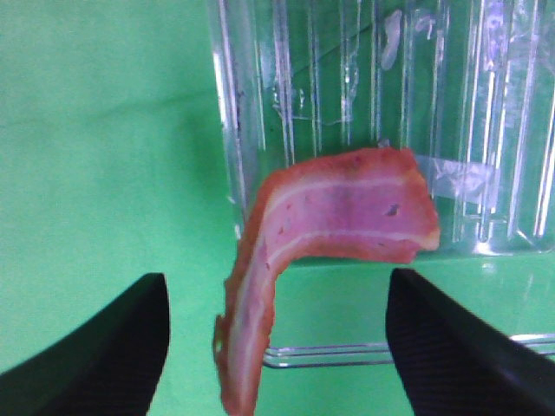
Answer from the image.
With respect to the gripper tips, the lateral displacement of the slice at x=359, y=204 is 3.3 centimetres right.
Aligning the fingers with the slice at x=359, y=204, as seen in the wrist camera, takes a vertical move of 0.9 centimetres up.
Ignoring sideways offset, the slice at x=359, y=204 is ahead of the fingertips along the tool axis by 5.0 centimetres.
